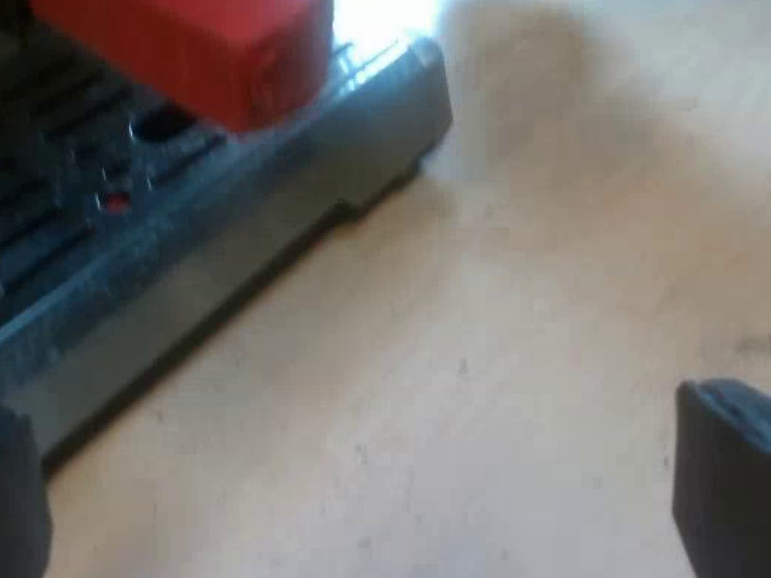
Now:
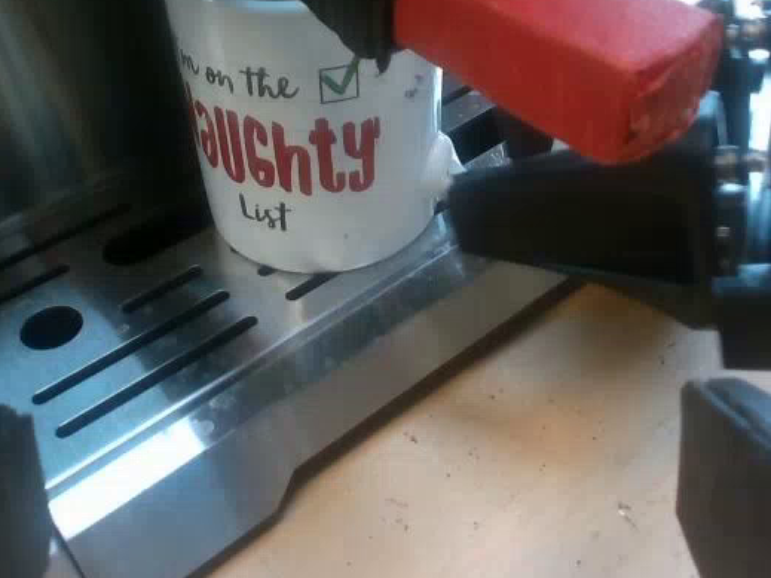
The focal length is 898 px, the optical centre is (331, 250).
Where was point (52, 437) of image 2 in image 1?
out of view
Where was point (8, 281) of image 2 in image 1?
out of view
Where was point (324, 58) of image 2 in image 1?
hidden
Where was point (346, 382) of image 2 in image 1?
[75, 369]
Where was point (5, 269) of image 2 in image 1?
out of view
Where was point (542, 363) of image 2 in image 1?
[284, 325]
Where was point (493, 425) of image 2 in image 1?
[238, 392]
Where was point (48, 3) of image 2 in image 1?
out of view
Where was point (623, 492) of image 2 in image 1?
[360, 440]
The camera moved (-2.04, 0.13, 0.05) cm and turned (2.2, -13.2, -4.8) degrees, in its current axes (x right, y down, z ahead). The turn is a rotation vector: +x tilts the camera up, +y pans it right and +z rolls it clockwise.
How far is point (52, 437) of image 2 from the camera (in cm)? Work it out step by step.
Match in image 1: out of view, so can't triangulate
Estimated depth ≈ 24.5 cm
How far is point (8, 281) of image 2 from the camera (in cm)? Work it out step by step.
Match in image 1: out of view, so can't triangulate
Estimated depth ≈ 29.3 cm
